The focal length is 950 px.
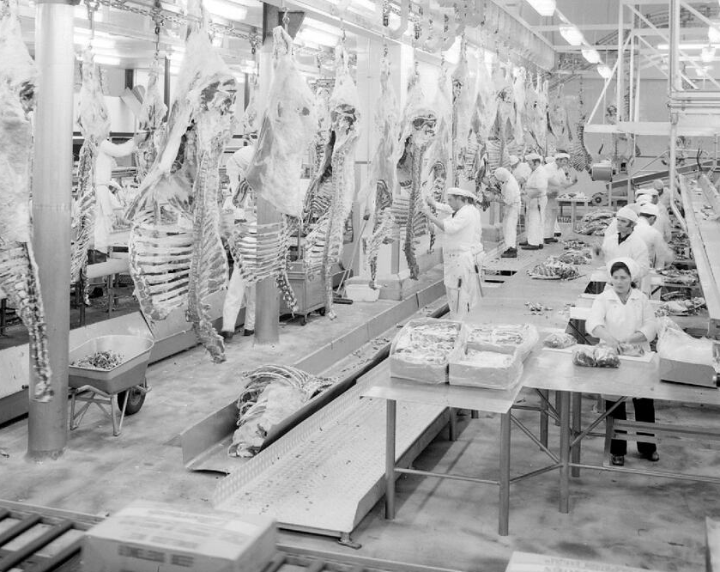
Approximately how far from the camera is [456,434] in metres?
8.42

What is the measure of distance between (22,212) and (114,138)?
11.6 meters

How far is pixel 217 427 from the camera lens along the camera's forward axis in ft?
23.8

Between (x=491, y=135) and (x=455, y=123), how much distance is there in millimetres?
2465

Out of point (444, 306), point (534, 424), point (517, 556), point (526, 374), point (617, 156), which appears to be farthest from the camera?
point (617, 156)

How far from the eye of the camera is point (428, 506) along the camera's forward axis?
6696 millimetres

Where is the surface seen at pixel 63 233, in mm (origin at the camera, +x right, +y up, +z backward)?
(-2124, 379, -6755)

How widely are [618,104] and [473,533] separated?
832 cm

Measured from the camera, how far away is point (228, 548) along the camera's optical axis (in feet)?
8.43

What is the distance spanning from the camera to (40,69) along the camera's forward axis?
6562mm

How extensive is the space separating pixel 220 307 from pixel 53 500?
5.59 m

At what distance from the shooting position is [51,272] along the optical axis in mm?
6791

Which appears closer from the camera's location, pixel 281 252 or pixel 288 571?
pixel 288 571

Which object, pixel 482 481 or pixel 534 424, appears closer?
pixel 482 481

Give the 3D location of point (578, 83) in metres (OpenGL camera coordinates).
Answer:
(6.78, 6.28, -29.39)

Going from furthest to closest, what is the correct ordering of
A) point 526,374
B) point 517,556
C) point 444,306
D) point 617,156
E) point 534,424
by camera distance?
point 617,156 > point 444,306 > point 534,424 > point 526,374 > point 517,556

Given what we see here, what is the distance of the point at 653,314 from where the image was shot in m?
7.77

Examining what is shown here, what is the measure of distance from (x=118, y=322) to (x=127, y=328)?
0.13 m

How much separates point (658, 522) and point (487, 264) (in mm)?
8701

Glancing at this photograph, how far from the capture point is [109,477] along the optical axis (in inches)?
269

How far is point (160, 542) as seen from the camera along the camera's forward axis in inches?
102

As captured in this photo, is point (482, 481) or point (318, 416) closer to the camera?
point (482, 481)

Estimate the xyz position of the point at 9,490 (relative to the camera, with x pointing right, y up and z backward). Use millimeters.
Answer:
(-2388, -1390, -6546)
